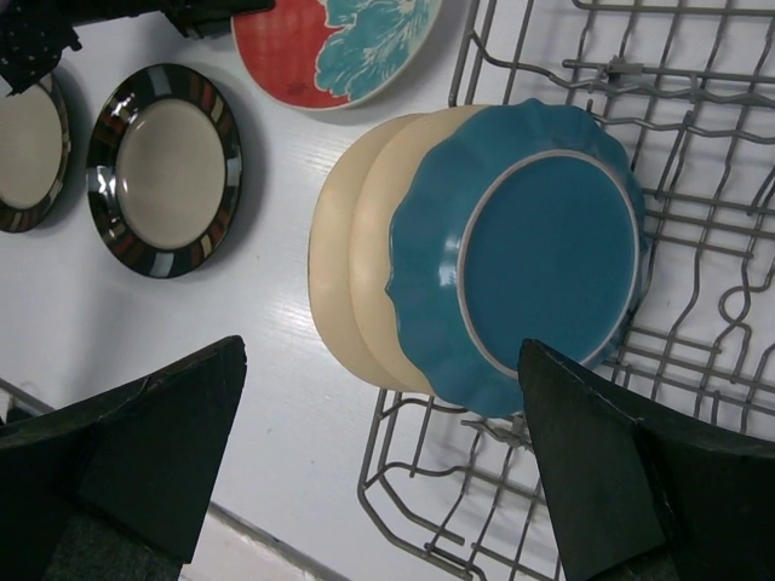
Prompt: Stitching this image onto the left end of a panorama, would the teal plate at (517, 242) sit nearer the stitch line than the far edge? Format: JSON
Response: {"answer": "yes"}

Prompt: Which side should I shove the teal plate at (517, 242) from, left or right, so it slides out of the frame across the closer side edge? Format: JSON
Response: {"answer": "left"}

